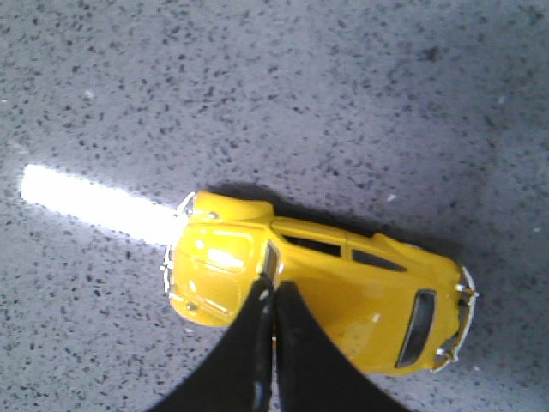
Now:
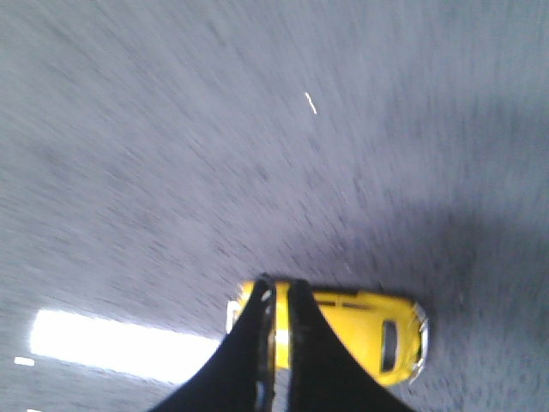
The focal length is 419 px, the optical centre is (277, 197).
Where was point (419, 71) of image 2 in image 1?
out of view
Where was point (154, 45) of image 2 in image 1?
out of view
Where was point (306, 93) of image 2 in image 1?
out of view
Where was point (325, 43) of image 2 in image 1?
out of view
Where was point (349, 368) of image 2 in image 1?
on the gripper
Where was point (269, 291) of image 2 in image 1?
on the gripper
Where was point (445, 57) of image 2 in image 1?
out of view
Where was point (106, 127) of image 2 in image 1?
out of view
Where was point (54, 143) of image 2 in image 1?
out of view
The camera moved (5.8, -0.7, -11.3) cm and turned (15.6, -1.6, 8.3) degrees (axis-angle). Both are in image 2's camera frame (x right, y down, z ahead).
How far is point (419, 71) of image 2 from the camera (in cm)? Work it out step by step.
Match in image 1: out of view, so can't triangulate
Depth by eye ≈ 28.1 cm
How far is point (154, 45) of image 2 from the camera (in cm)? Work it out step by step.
Match in image 1: out of view, so can't triangulate
Depth by eye ≈ 30.5 cm
